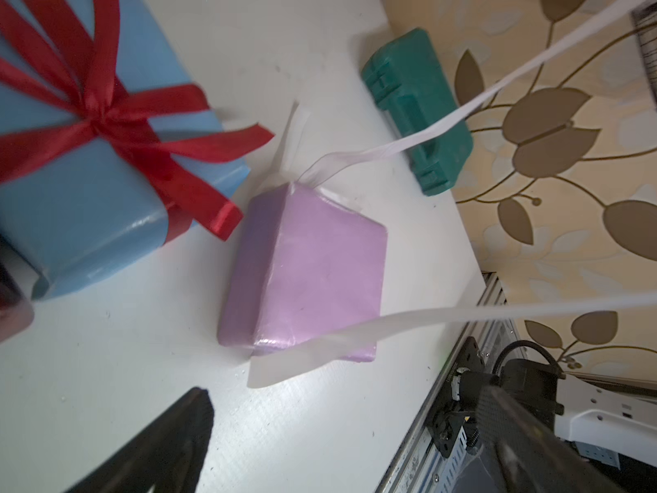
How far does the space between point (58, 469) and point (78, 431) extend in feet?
0.065

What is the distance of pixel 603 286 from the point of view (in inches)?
20.42

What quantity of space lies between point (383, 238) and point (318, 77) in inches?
9.69

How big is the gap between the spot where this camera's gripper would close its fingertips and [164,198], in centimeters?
15.6

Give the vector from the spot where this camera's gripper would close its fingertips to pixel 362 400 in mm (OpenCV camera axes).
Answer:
(38, 130, 247)

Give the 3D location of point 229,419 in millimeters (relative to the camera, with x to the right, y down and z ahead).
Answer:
(-87, 144, 251)

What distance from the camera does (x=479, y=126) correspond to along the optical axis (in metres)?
0.563

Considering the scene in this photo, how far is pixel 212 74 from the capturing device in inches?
11.67

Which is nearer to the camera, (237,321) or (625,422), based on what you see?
(237,321)

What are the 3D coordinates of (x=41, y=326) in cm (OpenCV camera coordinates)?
(-18.9, 5.0, 19.5)

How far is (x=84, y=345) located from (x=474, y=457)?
0.569 metres

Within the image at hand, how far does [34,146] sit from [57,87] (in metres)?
0.034

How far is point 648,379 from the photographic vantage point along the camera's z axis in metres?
0.523

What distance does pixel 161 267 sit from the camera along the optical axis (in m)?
0.240

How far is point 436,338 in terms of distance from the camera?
0.457m

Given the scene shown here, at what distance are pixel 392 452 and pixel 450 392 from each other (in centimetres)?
14.3

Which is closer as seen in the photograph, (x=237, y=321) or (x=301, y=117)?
(x=237, y=321)

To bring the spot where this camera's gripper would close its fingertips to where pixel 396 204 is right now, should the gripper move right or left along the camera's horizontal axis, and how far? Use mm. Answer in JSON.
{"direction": "right", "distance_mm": 109}

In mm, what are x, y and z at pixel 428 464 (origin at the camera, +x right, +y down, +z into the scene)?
(148, 298, 391)

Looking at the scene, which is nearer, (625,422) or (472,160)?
(625,422)

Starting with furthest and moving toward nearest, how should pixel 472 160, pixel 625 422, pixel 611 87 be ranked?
pixel 472 160 > pixel 611 87 > pixel 625 422

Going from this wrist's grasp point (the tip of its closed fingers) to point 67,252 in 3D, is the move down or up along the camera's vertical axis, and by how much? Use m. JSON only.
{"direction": "up", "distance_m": 0.048}

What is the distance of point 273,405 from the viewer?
275mm

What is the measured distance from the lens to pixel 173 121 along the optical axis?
7.34 inches

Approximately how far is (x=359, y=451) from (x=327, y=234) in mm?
253

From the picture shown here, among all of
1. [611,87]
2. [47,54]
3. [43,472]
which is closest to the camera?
[47,54]

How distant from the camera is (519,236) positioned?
591 millimetres
